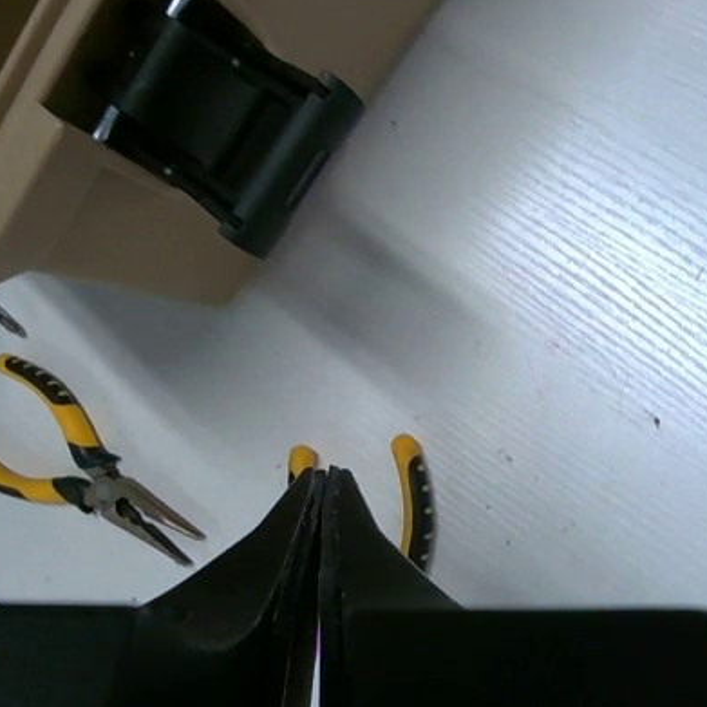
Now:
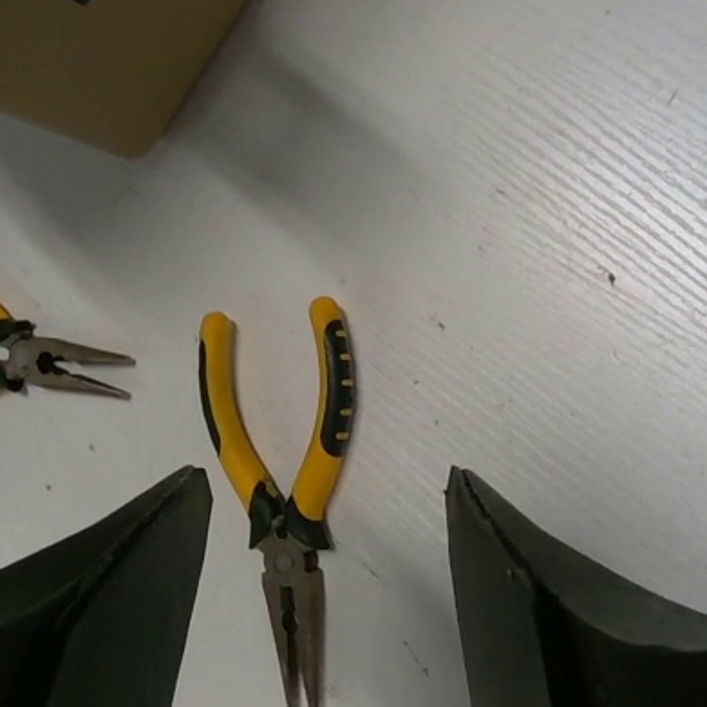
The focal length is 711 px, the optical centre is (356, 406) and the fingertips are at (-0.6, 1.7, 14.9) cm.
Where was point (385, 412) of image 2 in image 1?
[460, 534]
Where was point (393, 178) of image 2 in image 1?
[458, 329]
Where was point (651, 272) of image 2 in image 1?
[691, 416]
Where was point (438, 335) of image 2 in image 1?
[506, 467]
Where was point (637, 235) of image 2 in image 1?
[676, 386]
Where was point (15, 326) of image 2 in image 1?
[102, 458]
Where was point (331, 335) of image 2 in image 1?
[413, 470]
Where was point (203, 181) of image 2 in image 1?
[282, 326]
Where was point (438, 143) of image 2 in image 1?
[498, 302]
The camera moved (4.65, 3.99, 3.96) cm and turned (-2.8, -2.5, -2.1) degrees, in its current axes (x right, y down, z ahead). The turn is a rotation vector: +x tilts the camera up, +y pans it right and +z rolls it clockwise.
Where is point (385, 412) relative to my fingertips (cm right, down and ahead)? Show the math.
Same point in image 1: (460, 534)
Lens distortion: small
Without the rotation = (460, 534) rotated by (2.8, 2.5, 2.1) degrees = (487, 503)
Disparity in x = 487 − 385 = 102 px
Pixels from centre = 487 − 356 = 131 px
Depth = (focal length × move right − pixels from centre × move ahead) ÷ disparity = (711 × 4.65 − 131 × 3.96) ÷ 102 = (3306.15 − 518.76) ÷ 102 = 2787.39 ÷ 102 = 27.3 cm
Right of the camera = (x − centre x) × depth ÷ focal length = (385 − 356) × 27.3 ÷ 711 = 1.1 cm
Down from the camera = (y − centre y) × depth ÷ focal length = (412 − 406) × 27.3 ÷ 711 = 0.2 cm
From the fingertips = (right, down, depth) − fingertips = (1.1, 0.2, 27.3) − (-0.6, 1.7, 14.9) = (1.7, -1.5, 12.4) cm
Is that point where the fingertips would close? no
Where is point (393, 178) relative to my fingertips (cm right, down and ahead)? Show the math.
Same point in image 1: (458, 329)
Lens distortion: small
Without the rotation = (458, 329) rotated by (2.8, 2.5, 2.1) degrees = (494, 297)
Disparity in y = 297 − 178 = 119 px
Pixels from centre = 297 − 406 = -109 px
Depth = (focal length × move down − pixels from centre × move ahead) ÷ disparity = (711 × 3.99 − (-109) × 3.96) ÷ 119 = (2836.89 − (-431.64)) ÷ 119 = 3268.53 ÷ 119 = 27.5 cm
Right of the camera = (x − centre x) × depth ÷ focal length = (393 − 356) × 27.5 ÷ 711 = 1.4 cm
Down from the camera = (y − centre y) × depth ÷ focal length = (178 − 406) × 27.5 ÷ 711 = -8.8 cm
From the fingertips = (right, down, depth) − fingertips = (1.4, -8.8, 27.5) − (-0.6, 1.7, 14.9) = (2.0, -10.5, 12.6) cm
Is that point where the fingertips would close? no
